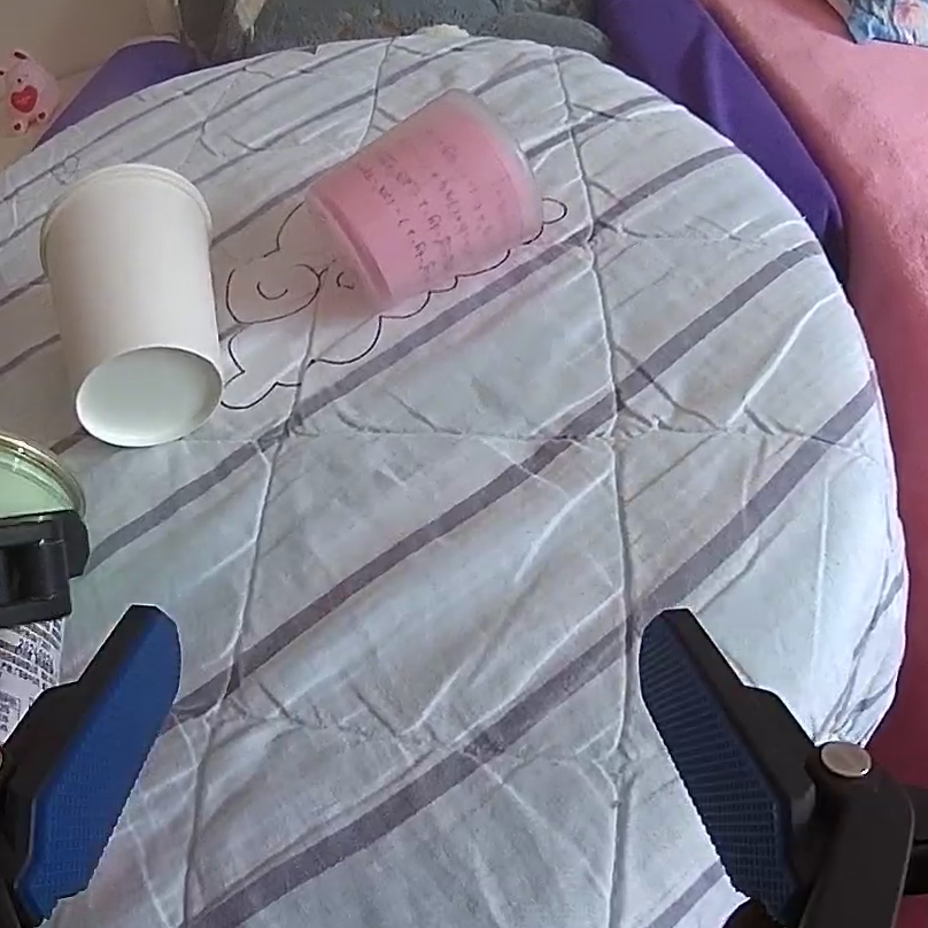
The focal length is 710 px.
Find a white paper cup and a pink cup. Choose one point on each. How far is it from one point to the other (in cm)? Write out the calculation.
White paper cup: at (129, 236), depth ≈ 23.4 cm
Pink cup: at (441, 194), depth ≈ 23.0 cm
Difference across the image ≈ 11.1 cm
Depth difference = 23.4 - 23.0 = 0.4 cm
Straight-line distance = √(difference across the image² + depth difference²) = √(11.1² + 0.4²) = 11.1 cm
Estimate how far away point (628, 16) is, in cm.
73.2
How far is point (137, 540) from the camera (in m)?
0.222
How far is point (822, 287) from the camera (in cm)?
24.0
